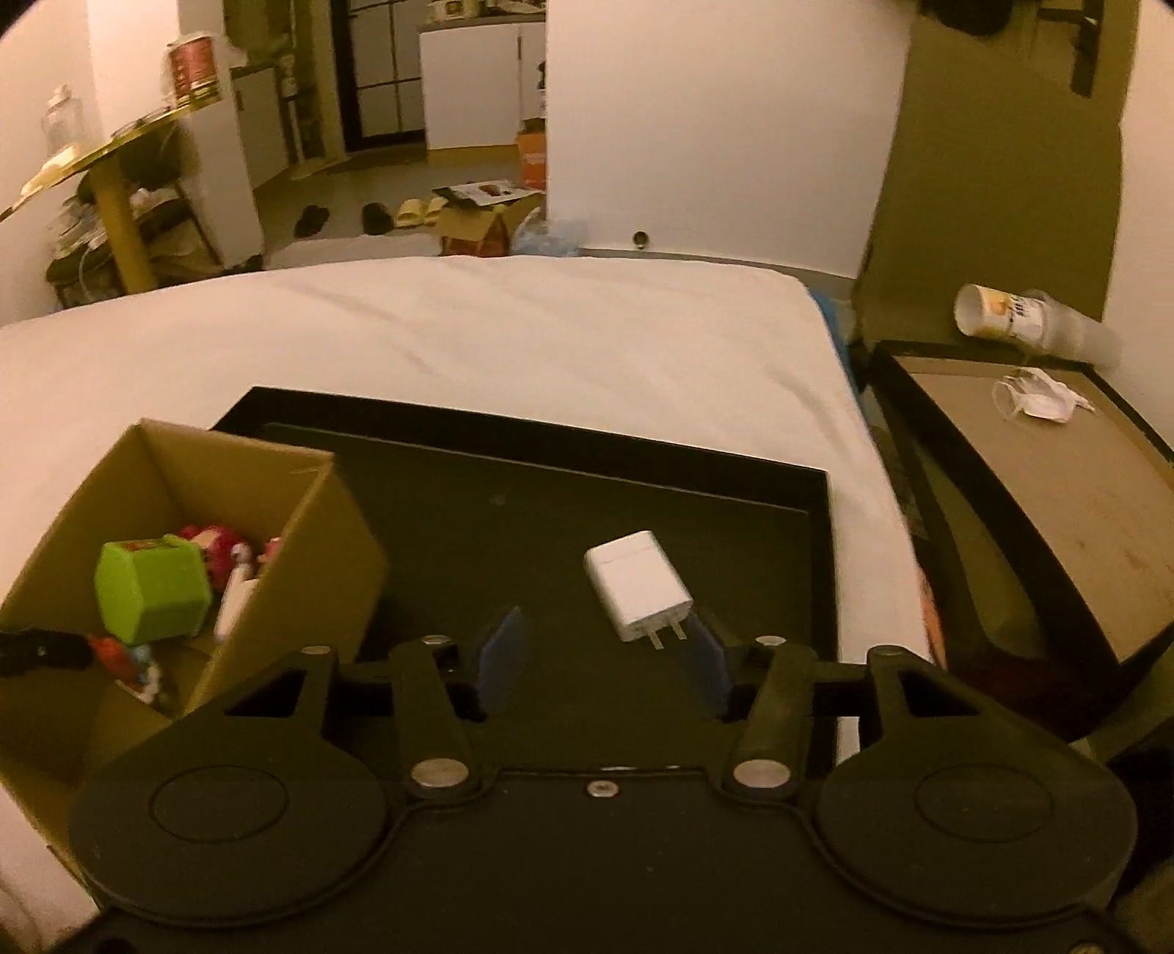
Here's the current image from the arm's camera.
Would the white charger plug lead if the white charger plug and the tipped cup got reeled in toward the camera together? Yes.
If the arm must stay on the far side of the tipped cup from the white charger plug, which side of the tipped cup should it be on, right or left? Right.
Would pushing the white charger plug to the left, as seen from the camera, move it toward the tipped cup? No.
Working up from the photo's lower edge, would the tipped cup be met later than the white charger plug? Yes.
